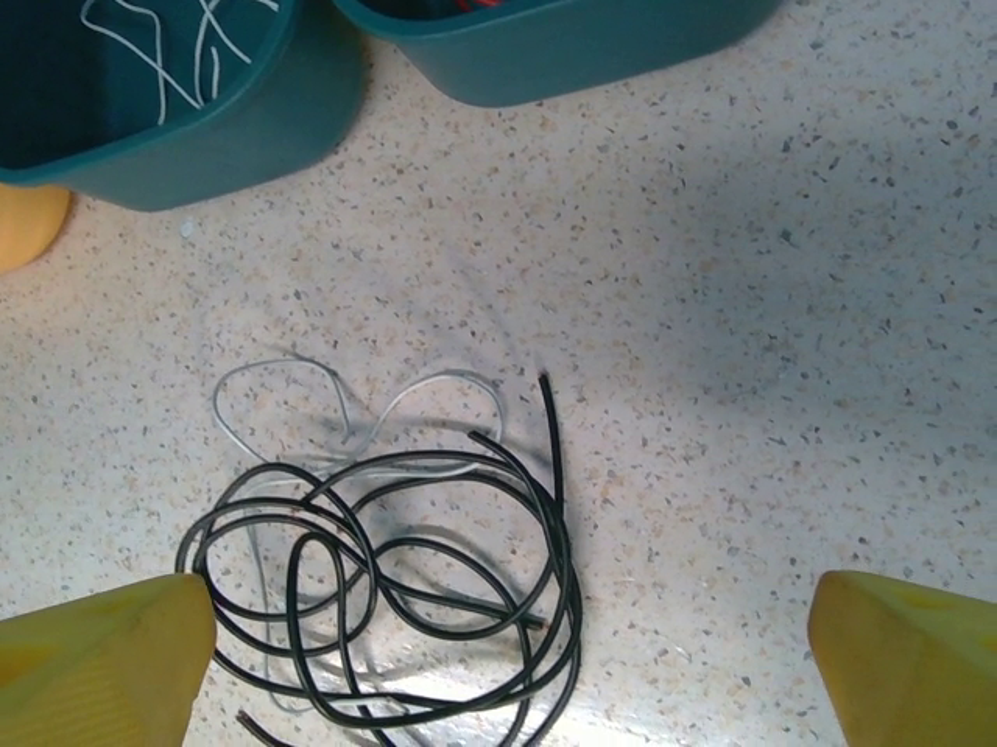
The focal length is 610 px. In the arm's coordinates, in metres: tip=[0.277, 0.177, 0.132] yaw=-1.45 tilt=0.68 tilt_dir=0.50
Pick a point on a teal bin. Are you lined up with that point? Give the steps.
Teal bin: pixel (81, 128)
Spot straight below the gripper: (612, 536)
Error right in the picture ≈ -0.236 m
Error up in the picture ≈ 0.184 m
Picture right, in the arm's axes = (cos(yaw), sin(yaw)) = (cos(-1.45), sin(-1.45)) = (0.121, -0.993)
Picture up, in the arm's axes = (-sin(yaw), cos(yaw)) = (0.993, 0.121)
Move = error right * picture right + error up * picture up = -0.236 * (0.121, -0.993) + 0.184 * (0.993, 0.121) = (0.154, 0.257) m
Target = tip + move = (0.277, 0.177) + (0.154, 0.257) = (0.431, 0.434) m
Distance to move = sqrt(0.154^2 + 0.257^2) = 0.300 m
Lined up (within 0.02 m)? 0.300 >= 0.02, so no
